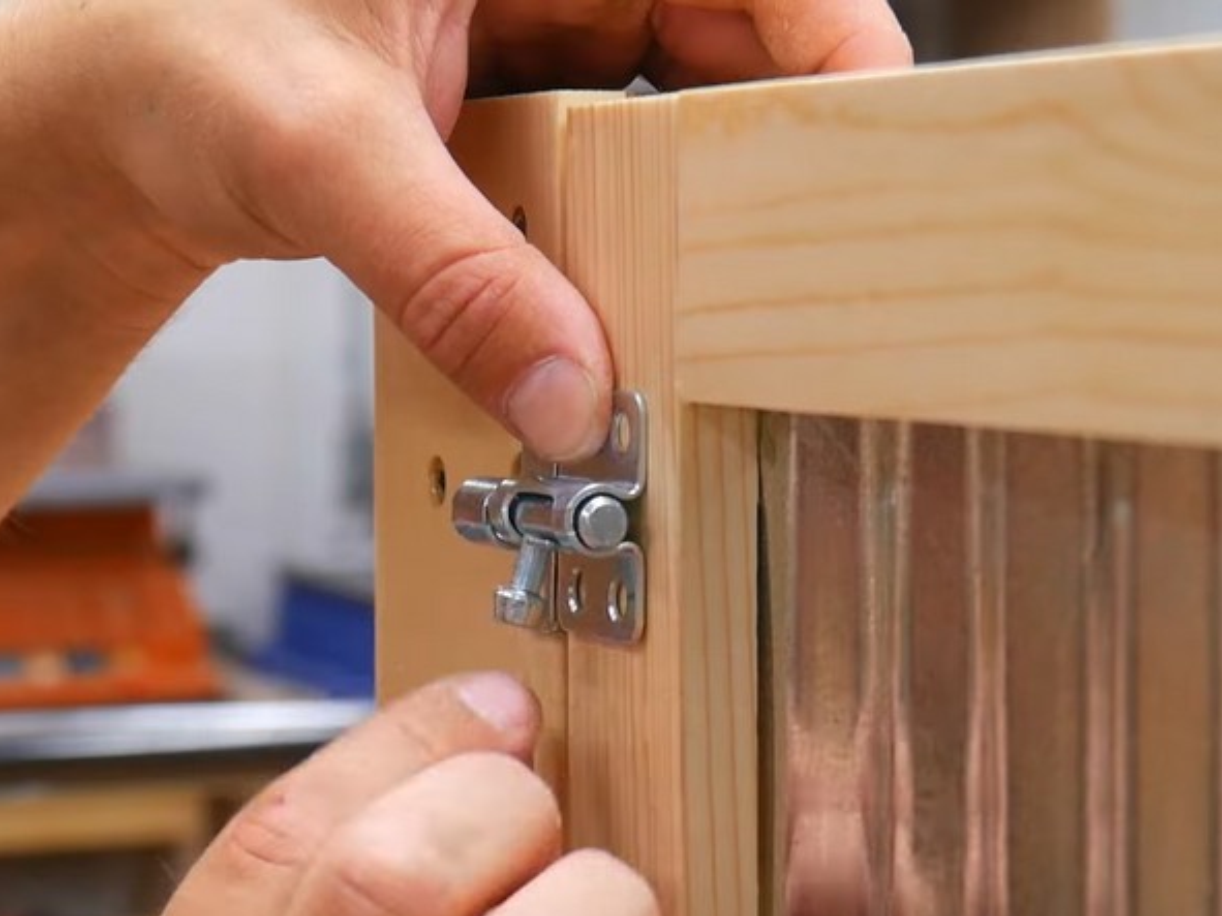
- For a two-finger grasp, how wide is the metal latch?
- 4.0 cm
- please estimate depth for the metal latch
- 56.2 cm
